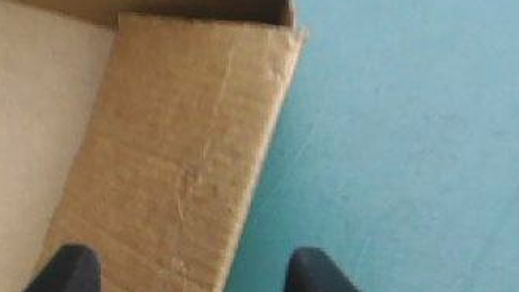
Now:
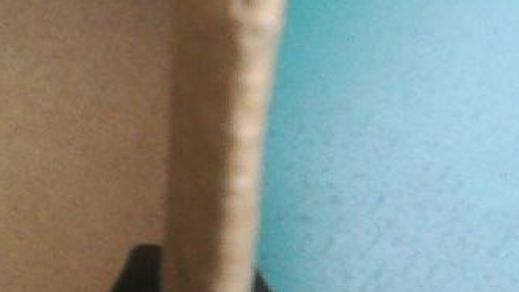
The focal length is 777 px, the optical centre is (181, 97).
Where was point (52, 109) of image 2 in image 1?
out of view
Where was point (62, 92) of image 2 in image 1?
out of view
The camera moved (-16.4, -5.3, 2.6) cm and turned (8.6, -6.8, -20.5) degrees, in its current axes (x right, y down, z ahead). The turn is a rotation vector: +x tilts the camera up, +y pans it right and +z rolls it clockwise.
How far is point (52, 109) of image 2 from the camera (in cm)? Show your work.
Match in image 1: out of view, so can't triangulate
Estimated depth ≈ 18.4 cm
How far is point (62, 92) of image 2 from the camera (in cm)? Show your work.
Match in image 1: out of view, so can't triangulate
Estimated depth ≈ 18.4 cm
